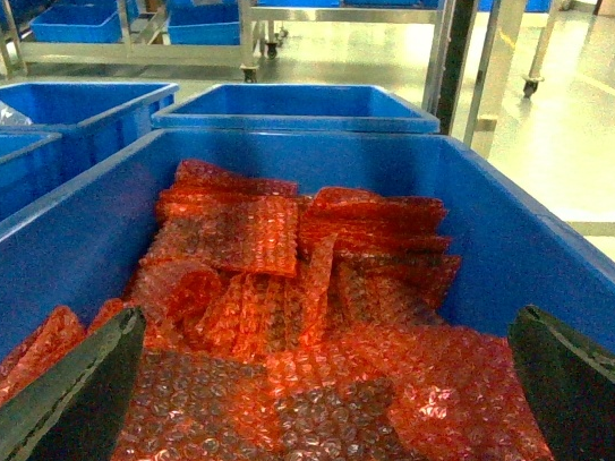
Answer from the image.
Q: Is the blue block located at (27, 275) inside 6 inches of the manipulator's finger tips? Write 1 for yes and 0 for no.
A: 0
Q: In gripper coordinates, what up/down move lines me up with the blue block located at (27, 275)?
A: 3.9 inches down
